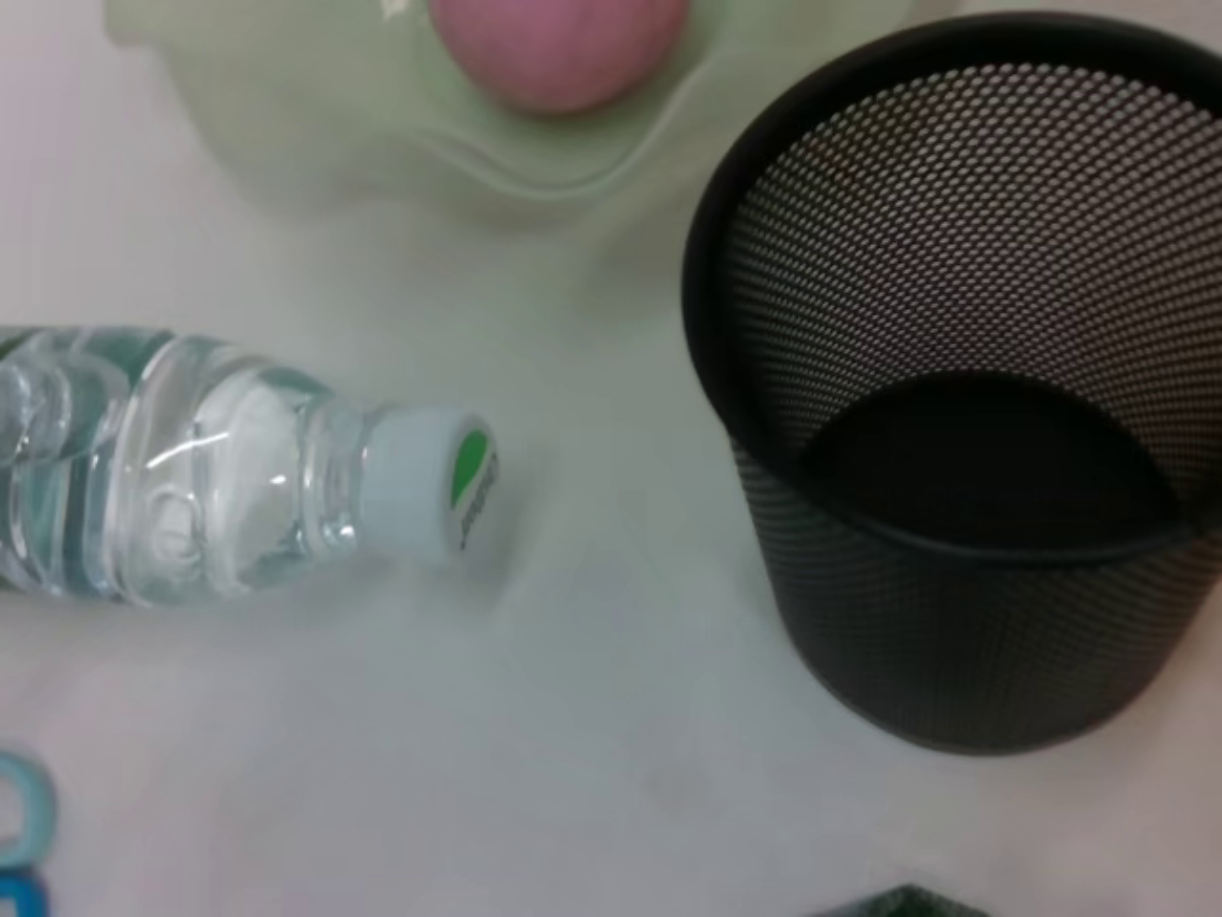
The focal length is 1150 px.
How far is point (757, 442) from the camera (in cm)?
15.0
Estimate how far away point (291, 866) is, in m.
0.24
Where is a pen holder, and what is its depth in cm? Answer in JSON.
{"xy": [965, 381], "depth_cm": 24.9}
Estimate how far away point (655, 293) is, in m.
0.29
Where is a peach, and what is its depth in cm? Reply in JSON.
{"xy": [554, 50], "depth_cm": 27.0}
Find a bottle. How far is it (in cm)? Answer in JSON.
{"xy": [210, 499], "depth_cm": 23.4}
